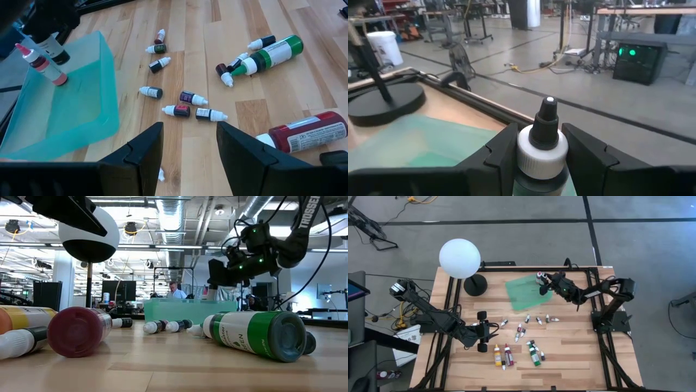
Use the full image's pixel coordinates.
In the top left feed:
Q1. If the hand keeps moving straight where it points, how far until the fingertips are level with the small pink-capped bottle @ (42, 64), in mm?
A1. 292 mm.

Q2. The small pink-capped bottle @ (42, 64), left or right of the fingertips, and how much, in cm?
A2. 30.6 cm to the left.

